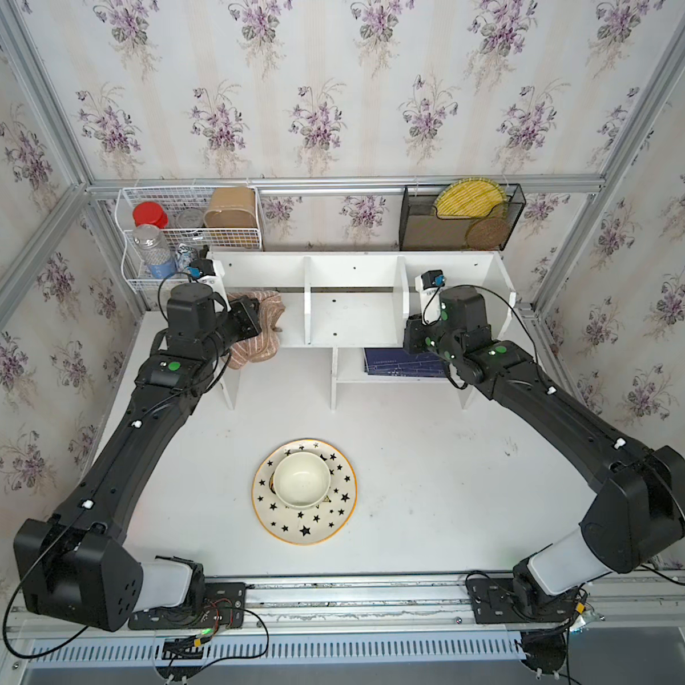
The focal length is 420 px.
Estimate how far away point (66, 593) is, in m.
0.41
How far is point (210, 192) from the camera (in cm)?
94.3
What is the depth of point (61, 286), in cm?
90.9
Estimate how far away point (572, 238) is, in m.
1.08
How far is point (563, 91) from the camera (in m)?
0.85
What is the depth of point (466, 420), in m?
1.01
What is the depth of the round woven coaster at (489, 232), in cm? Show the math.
Edges: (468, 232), (510, 232)
True size ~ 10.0 cm
Apparent size = 510 - 468 = 42 px
Depth = focal length * true size / apparent size = 420 * 10.0 / 42 = 100.0 cm
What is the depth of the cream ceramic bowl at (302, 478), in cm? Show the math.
Edges: (273, 478), (330, 478)
True size ~ 11.9 cm
Apparent size = 330 - 273 = 57 px
Depth = focal length * true size / apparent size = 420 * 11.9 / 57 = 87.7 cm
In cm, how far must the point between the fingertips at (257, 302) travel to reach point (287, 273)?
12.9
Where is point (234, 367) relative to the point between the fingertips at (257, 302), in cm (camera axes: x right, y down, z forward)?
-4.5, 12.0, 1.6
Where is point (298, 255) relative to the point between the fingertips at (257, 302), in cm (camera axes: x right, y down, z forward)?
7.4, -9.9, 5.3
